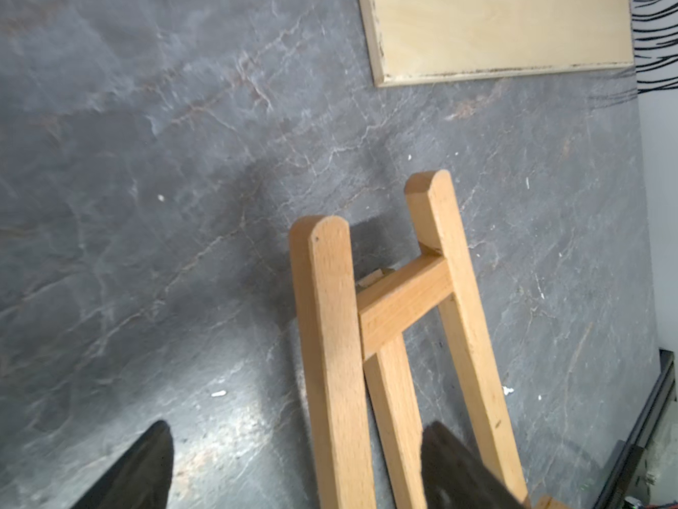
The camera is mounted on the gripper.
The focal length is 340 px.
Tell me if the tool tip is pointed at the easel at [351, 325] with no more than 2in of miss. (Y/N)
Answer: Y
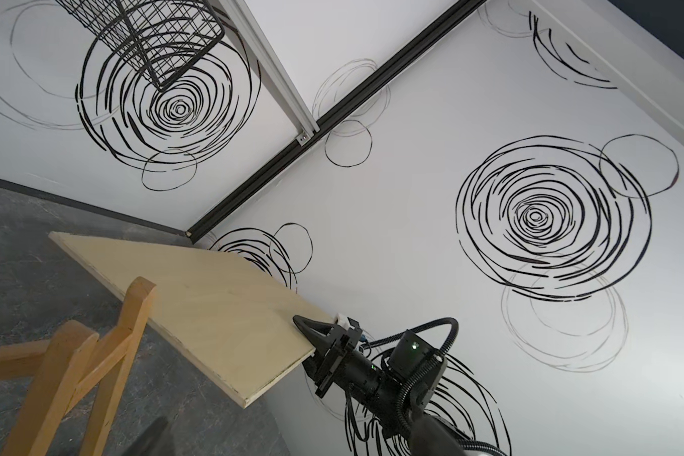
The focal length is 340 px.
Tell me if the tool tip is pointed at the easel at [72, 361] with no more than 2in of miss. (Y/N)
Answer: N
